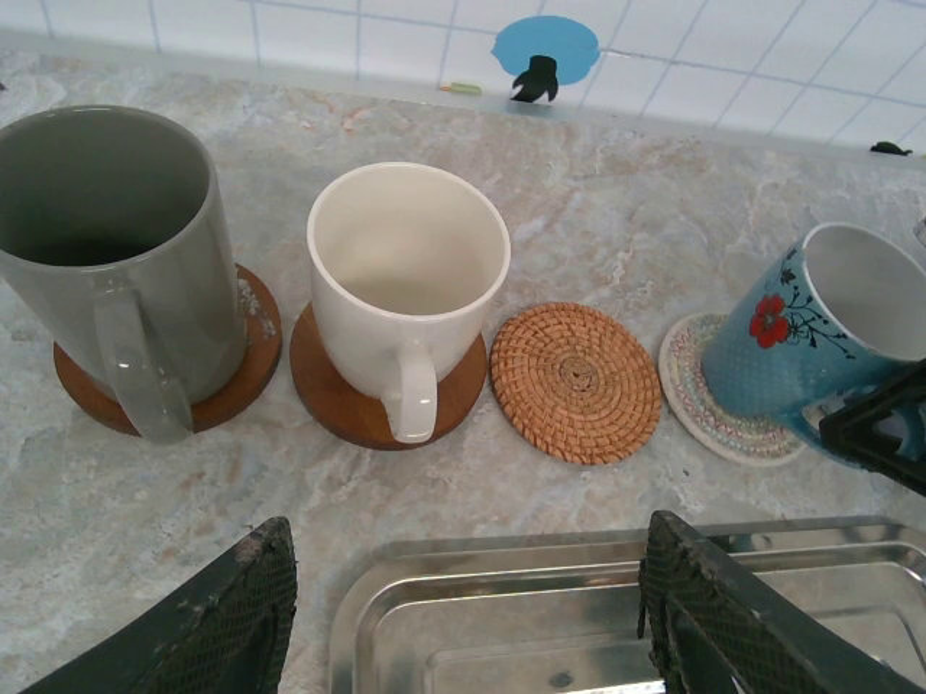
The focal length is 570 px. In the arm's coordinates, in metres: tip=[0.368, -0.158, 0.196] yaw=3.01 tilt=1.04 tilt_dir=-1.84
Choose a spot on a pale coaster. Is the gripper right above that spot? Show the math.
Pale coaster: pixel (695, 393)
Spot straight below the gripper: (375, 638)
Gap right in the image ≈ 0.184 m
Gap up in the image ≈ 0.136 m
Image right, in the arm's axes = (cos(yaw), sin(yaw)) = (cos(3.01), sin(3.01)) = (-0.991, 0.131)
Image up, in the arm's axes = (-sin(yaw), cos(yaw)) = (-0.131, -0.991)
Move = gap right × image right + gap up × image up = 0.184 × (-0.991, 0.131) + 0.136 × (-0.131, -0.991) = (-0.200, -0.111) m
Goal = tip + move = (0.368, -0.158) + (-0.200, -0.111) = (0.168, -0.269) m
Length of the move = √((-0.200)² + (-0.111)²) = 0.229 m
Lined up (within 0.02 m)? 0.229 ≥ 0.02, so no
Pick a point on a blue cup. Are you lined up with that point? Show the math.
Blue cup: pixel (789, 347)
Spot straight below the gripper: (375, 638)
Gap right in the image ≈ 0.187 m
Gap up in the image ≈ 0.125 m
Image right, in the arm's axes = (cos(yaw), sin(yaw)) = (cos(3.01), sin(3.01)) = (-0.991, 0.131)
Image up, in the arm's axes = (-sin(yaw), cos(yaw)) = (-0.131, -0.991)
Move = gap right × image right + gap up × image up = 0.187 × (-0.991, 0.131) + 0.125 × (-0.131, -0.991) = (-0.202, -0.099) m
Goal = tip + move = (0.368, -0.158) + (-0.202, -0.099) = (0.166, -0.257) m
Length of the move = √((-0.202)² + (-0.099)²) = 0.225 m
Lined up (within 0.02 m)? 0.225 ≥ 0.02, so no
